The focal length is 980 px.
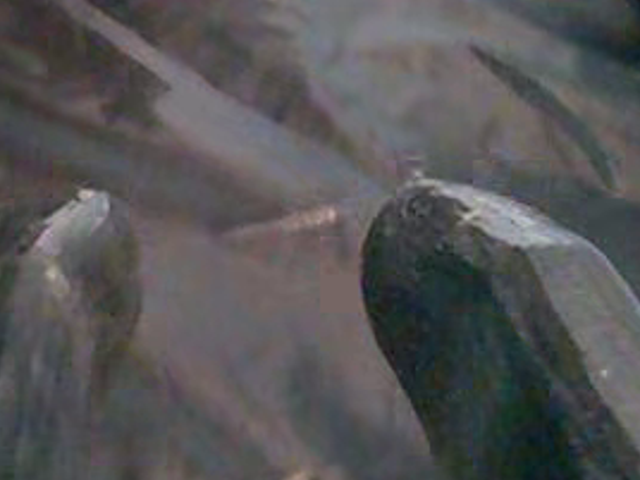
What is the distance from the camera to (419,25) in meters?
0.363

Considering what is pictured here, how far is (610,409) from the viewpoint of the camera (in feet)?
0.216

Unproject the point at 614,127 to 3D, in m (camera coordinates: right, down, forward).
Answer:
(0.096, -0.038, 0.335)

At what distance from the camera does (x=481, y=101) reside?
327 millimetres

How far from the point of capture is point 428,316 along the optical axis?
0.089 m

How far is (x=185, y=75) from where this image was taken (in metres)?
0.307

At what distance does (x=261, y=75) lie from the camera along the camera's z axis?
1.032ft

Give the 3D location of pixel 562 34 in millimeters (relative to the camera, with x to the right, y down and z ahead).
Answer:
(90, -78, 379)

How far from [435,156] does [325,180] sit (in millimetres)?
39

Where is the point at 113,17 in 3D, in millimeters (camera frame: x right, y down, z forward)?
(-72, -78, 328)

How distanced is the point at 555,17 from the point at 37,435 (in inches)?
14.00

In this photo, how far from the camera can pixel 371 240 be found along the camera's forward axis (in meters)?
0.102

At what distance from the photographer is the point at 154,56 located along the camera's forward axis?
0.313m

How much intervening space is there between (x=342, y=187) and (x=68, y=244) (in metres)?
0.193

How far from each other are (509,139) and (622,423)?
25.4cm

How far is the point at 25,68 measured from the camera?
11.63 inches

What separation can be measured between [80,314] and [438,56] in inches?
11.16
